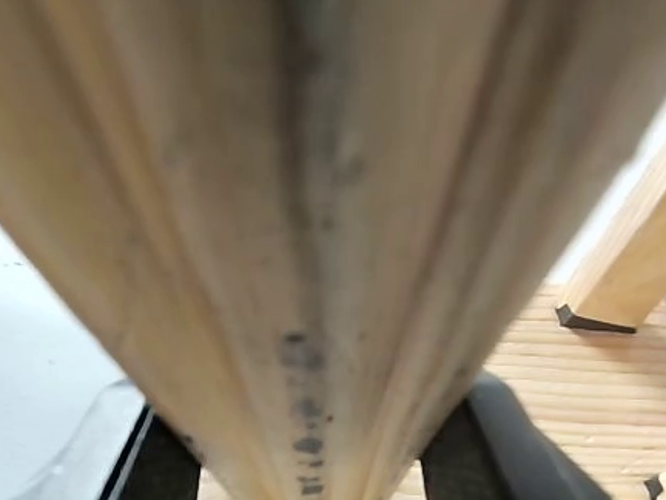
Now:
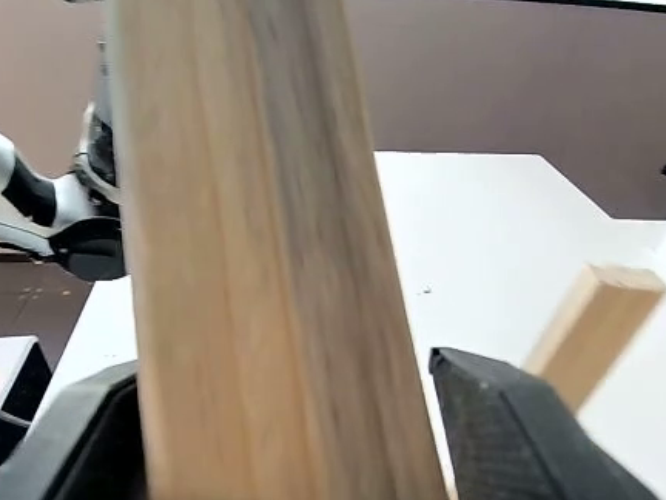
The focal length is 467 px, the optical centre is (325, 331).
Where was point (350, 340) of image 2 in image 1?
moved
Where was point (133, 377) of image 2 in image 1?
on the gripper
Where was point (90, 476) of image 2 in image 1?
on the gripper
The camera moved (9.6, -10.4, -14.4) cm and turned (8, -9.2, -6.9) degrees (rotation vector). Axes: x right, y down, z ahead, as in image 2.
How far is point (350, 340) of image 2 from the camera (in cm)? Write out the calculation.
Match in image 1: it moved, so can't triangulate
Estimated depth ≈ 7.3 cm
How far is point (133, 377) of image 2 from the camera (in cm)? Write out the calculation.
Match in image 1: it moves with the camera, so can't triangulate
Estimated depth ≈ 7.7 cm
